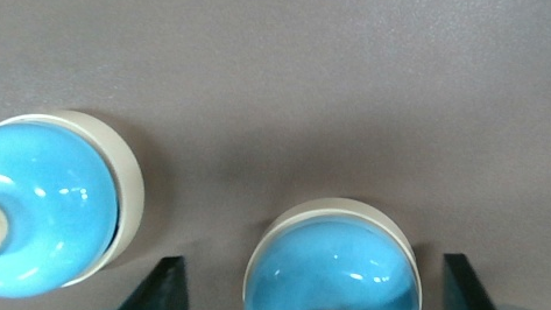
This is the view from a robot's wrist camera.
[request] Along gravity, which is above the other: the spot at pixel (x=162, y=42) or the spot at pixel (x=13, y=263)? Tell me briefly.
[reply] It's the spot at pixel (x=13, y=263).
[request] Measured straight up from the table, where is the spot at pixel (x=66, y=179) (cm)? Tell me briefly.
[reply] It's 2.7 cm up.
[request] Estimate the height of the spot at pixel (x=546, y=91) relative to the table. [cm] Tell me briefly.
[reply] Its height is 0.0 cm.
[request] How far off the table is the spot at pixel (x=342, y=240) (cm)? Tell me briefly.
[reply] It's 3.0 cm up.
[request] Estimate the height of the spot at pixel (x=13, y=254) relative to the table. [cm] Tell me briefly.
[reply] Its height is 3.6 cm.
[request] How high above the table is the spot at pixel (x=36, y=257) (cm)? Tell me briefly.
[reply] It's 3.3 cm up.
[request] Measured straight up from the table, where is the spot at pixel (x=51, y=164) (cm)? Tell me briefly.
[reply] It's 2.8 cm up.
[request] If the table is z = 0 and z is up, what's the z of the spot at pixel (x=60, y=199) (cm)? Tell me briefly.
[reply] Its height is 2.9 cm.
